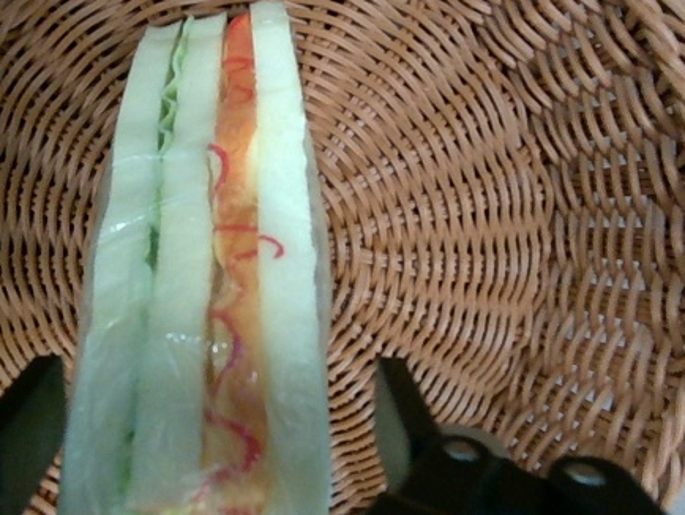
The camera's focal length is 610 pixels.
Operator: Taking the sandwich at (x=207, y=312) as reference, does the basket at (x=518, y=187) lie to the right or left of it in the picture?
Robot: right
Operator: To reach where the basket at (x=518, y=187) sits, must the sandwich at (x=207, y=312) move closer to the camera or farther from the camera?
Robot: farther
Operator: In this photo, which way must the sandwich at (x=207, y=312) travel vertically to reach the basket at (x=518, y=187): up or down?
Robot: up
